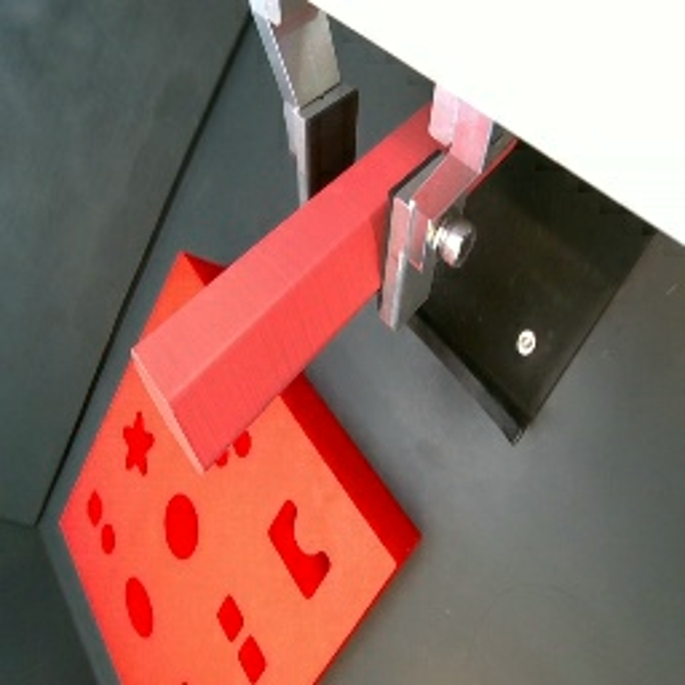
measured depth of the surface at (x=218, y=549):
28.8 centimeters
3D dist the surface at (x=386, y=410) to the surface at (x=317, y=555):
8.8 centimeters
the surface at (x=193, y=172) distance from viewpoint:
38.6 centimeters
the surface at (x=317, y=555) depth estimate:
28.4 centimeters
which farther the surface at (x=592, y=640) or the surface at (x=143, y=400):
the surface at (x=143, y=400)
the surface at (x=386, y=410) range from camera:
28.7 centimeters
